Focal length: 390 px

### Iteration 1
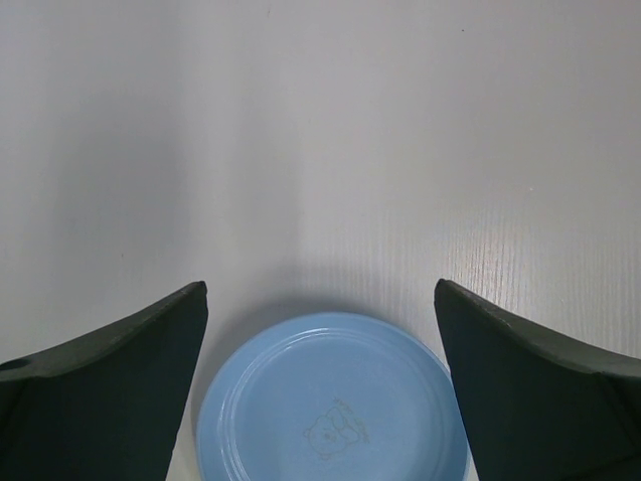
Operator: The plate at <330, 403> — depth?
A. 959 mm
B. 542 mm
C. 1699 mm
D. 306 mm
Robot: D
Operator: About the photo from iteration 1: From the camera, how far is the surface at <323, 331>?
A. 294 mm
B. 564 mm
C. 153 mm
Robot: A
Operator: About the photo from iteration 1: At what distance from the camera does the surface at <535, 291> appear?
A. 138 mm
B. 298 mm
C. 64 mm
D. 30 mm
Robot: B

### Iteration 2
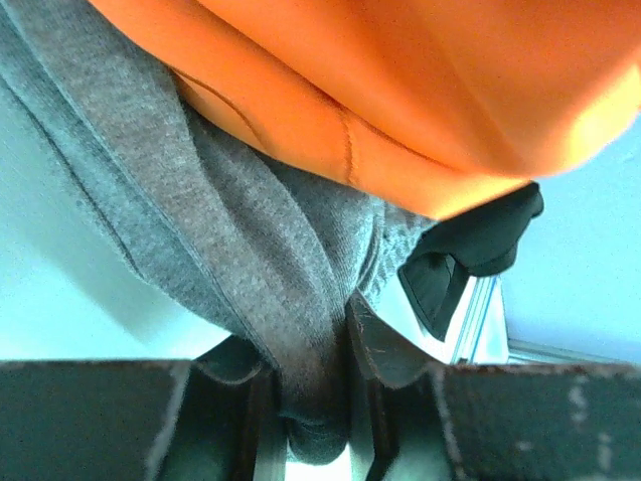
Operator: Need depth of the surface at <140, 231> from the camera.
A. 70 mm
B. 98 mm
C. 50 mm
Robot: B
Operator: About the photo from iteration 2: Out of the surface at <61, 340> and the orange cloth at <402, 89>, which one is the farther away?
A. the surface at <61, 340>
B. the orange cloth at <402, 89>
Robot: A
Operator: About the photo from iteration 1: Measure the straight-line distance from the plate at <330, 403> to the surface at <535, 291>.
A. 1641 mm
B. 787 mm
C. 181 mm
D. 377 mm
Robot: C
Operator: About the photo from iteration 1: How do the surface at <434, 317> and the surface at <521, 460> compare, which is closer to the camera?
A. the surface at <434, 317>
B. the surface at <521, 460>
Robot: B
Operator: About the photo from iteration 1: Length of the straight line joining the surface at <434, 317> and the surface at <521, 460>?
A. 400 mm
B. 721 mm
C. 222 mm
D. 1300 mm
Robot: C
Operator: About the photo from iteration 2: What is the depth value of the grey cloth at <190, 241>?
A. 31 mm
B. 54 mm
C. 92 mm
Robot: C
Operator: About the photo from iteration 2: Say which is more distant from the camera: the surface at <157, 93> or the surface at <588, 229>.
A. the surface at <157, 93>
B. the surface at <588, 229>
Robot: B
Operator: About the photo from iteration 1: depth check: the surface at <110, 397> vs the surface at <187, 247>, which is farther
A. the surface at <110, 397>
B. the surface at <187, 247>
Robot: B
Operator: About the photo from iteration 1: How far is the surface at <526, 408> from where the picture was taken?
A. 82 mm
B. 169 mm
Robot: A
